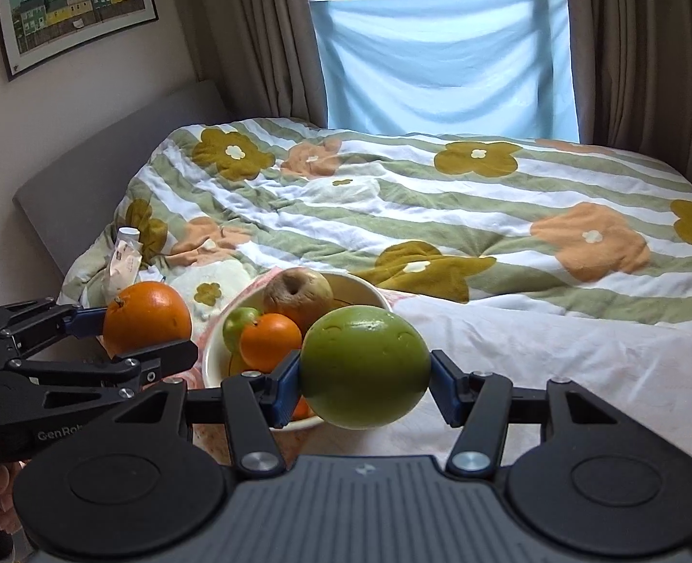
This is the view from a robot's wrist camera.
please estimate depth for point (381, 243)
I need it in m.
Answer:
0.82 m.
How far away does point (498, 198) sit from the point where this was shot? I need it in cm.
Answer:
84 cm.
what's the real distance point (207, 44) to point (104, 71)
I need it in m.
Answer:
0.54 m.
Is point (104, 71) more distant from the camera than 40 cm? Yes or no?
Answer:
Yes.
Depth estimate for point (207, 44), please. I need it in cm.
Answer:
135 cm.
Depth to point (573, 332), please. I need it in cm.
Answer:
32 cm.
